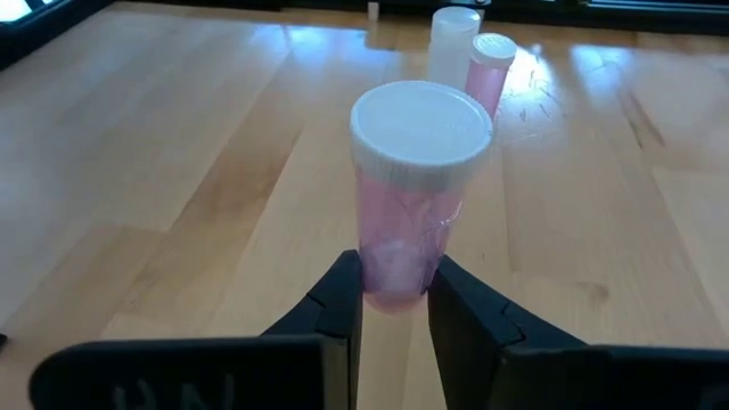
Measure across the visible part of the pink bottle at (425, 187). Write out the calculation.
Real size ≈ 4.6 cm
Endpoints: (418, 81), (431, 276)
Size in the image = √((431 − 418)² + (276 − 81)²) = 195 px
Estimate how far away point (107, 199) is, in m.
0.225
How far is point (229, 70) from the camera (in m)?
0.324
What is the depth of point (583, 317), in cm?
17.2
